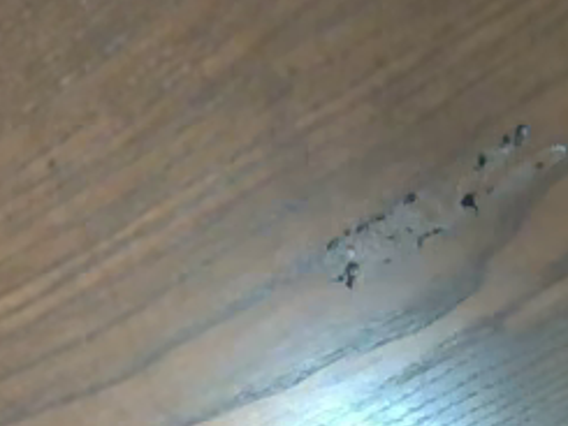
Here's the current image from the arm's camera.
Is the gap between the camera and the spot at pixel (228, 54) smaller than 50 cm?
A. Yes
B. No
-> A
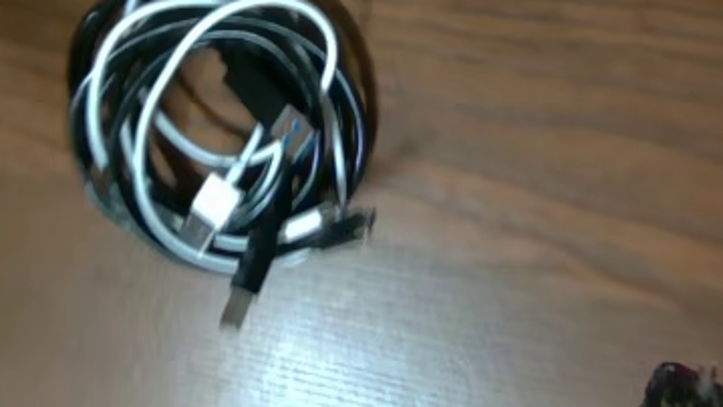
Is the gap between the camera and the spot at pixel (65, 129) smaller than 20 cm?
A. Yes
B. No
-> B
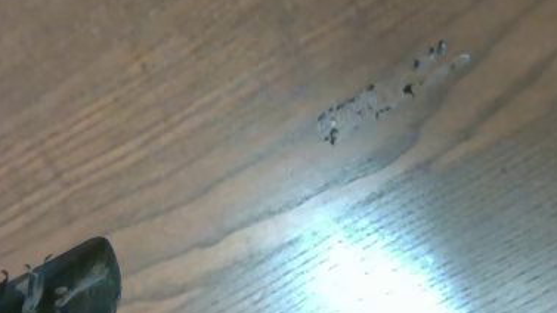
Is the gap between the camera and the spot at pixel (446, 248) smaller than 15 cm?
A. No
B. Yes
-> A
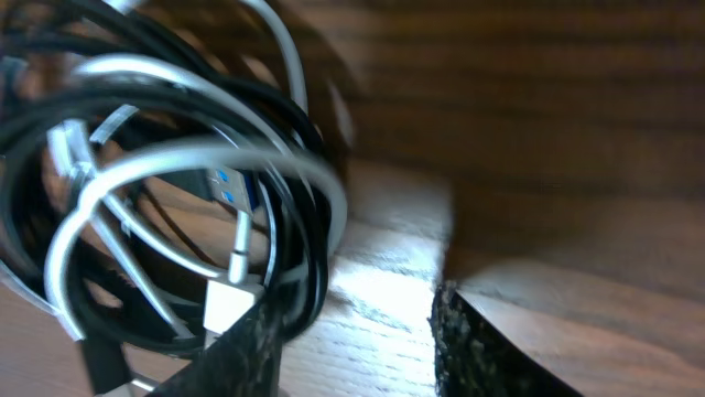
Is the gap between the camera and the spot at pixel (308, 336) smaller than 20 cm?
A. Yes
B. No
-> A
